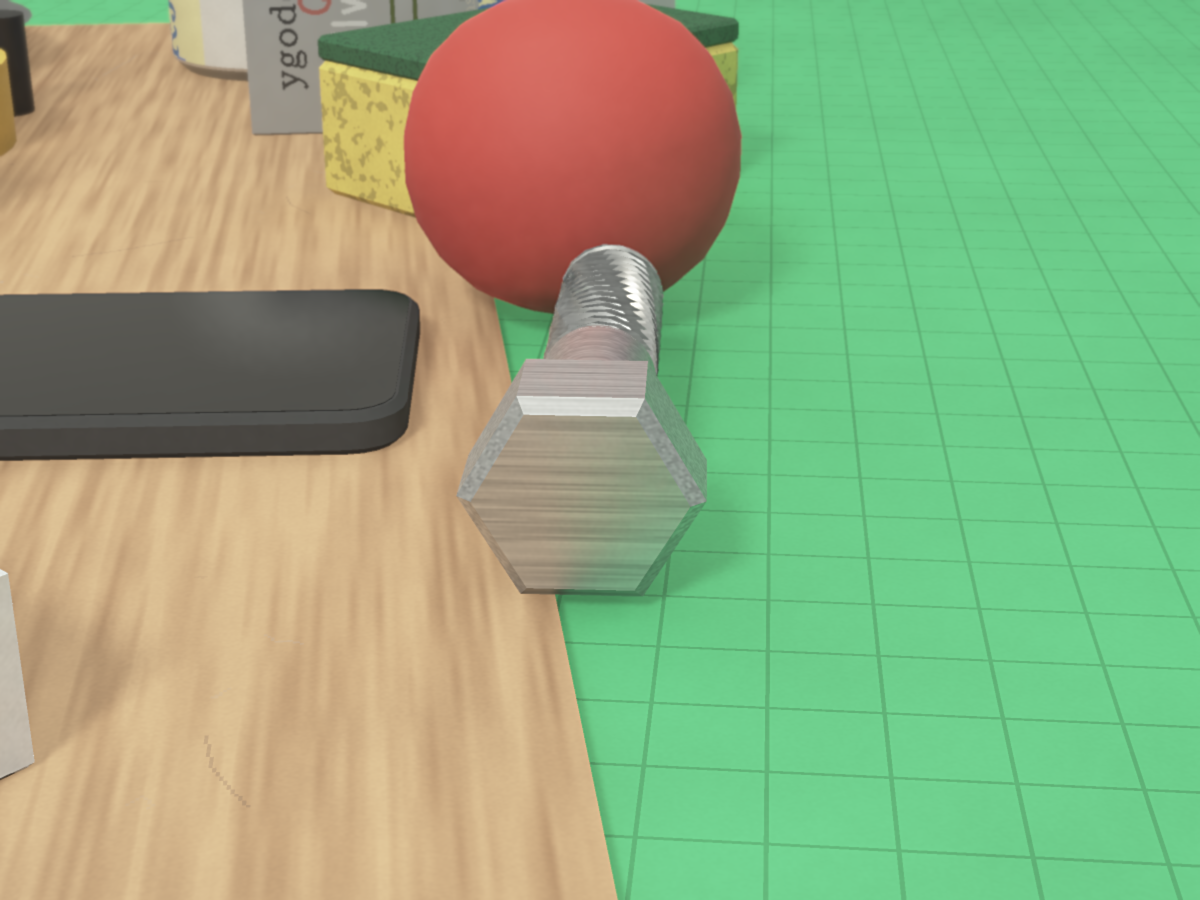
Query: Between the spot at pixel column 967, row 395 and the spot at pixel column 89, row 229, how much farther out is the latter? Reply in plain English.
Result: Roughly 95 millimetres.
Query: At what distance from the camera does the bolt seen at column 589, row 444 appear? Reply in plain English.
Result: Depth: 258 millimetres.
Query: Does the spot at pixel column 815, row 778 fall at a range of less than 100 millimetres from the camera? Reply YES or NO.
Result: NO
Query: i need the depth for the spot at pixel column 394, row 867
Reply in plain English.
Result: Estimated at 208 millimetres.
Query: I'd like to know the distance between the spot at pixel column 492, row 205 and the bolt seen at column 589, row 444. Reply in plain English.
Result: 109 millimetres
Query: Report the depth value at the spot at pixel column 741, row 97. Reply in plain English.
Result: Close to 597 millimetres.
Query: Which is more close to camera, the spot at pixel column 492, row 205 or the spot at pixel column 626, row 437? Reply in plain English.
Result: The spot at pixel column 626, row 437, by the look of it.
